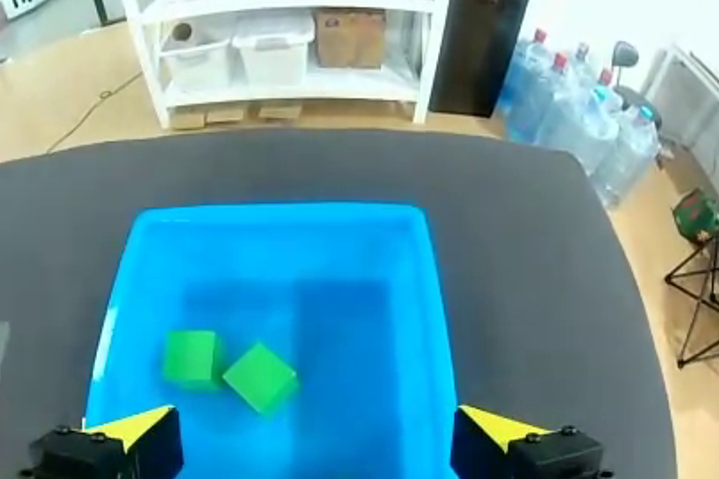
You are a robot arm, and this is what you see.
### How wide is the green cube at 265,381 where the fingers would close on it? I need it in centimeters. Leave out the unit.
3

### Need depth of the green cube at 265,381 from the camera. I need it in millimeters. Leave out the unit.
195

